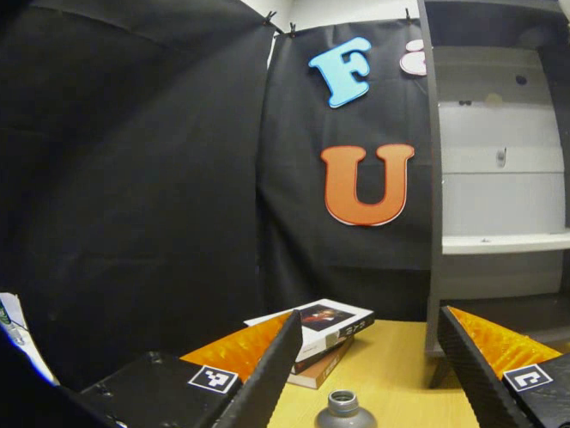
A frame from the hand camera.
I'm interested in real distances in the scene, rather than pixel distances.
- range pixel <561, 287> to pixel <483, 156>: 43 cm.
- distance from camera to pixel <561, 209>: 40 cm.
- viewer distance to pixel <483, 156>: 50 cm.
